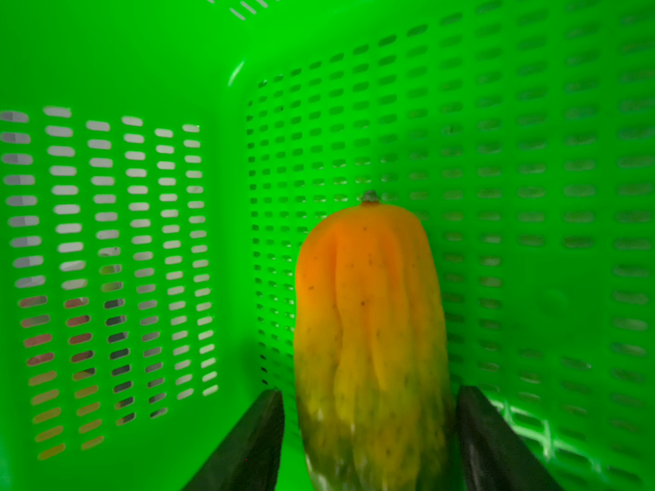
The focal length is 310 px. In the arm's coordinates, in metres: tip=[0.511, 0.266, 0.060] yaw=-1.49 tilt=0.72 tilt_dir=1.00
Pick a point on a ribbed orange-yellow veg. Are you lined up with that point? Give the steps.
Ribbed orange-yellow veg: at (370, 317)
Going straight down, the gripper lands at: (363, 403)
Error right in the picture ~ 0.007 m
Error up in the picture ~ 0.028 m
Picture right, in the arm's axes = (cos(yaw), sin(yaw)) = (cos(-1.49), sin(-1.49)) = (0.081, -0.997)
Picture up, in the arm's axes = (-sin(yaw), cos(yaw)) = (0.997, 0.081)
Move = error right * picture right + error up * picture up = 0.007 * (0.081, -0.997) + 0.028 * (0.997, 0.081) = (0.028, -0.005) m
Target = tip + move = (0.511, 0.266) + (0.028, -0.005) = (0.539, 0.261) m
Distance to move = sqrt(0.028**2 + (-0.005)**2) = 0.028 m
Lined up (within 0.02 m)? 0.028 >= 0.02, so no
